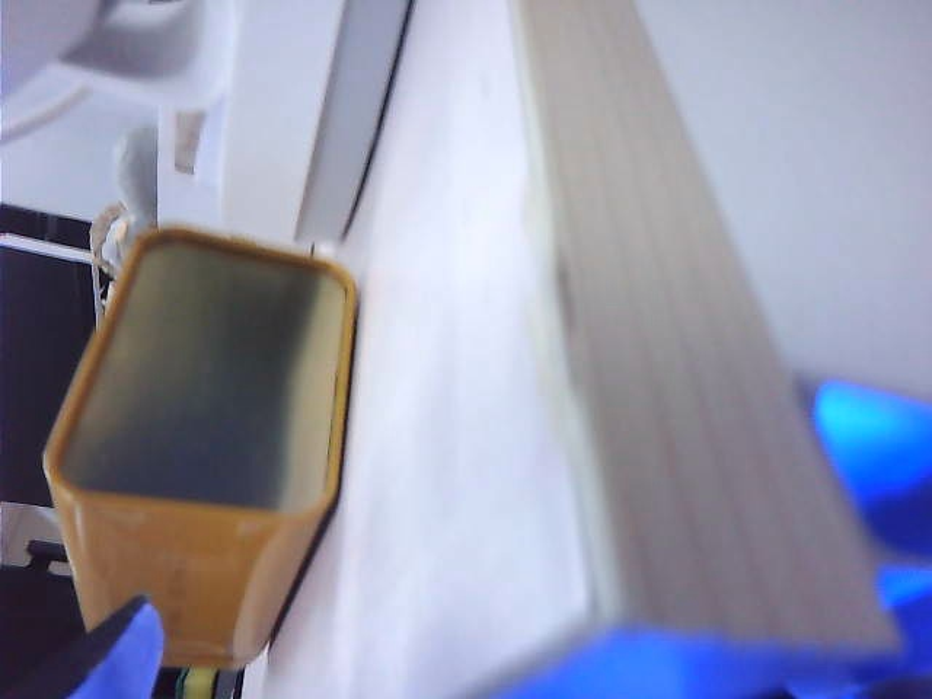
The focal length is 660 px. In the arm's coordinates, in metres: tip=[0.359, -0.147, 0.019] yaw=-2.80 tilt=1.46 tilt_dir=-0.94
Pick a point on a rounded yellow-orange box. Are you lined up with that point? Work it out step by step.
Rounded yellow-orange box: pixel (195, 447)
Where the gripper would land, going straight down: (412, 604)
Error right in the image ≈ -0.048 m
Error up in the image ≈ 0.045 m
Image right, in the arm's axes = (cos(yaw), sin(yaw)) = (cos(-2.80), sin(-2.80)) = (-0.942, -0.335)
Image up, in the arm's axes = (-sin(yaw), cos(yaw)) = (0.335, -0.942)
Move = error right × image right + error up × image up = -0.048 × (-0.942, -0.335) + 0.045 × (0.335, -0.942) = (0.060, -0.026) m
Target = tip + move = (0.359, -0.147) + (0.060, -0.026) = (0.419, -0.173) m
Distance to move = √(0.060² + (-0.026)²) = 0.065 m
Lined up (within 0.02 m)? 0.065 ≥ 0.02, so no
